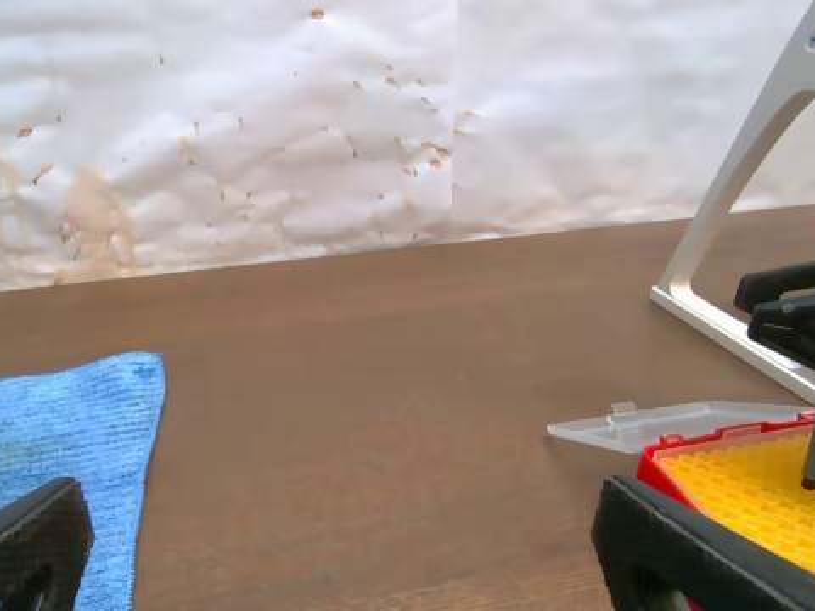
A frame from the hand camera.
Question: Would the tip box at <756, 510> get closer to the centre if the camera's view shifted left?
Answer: No

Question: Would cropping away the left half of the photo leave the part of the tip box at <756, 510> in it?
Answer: Yes

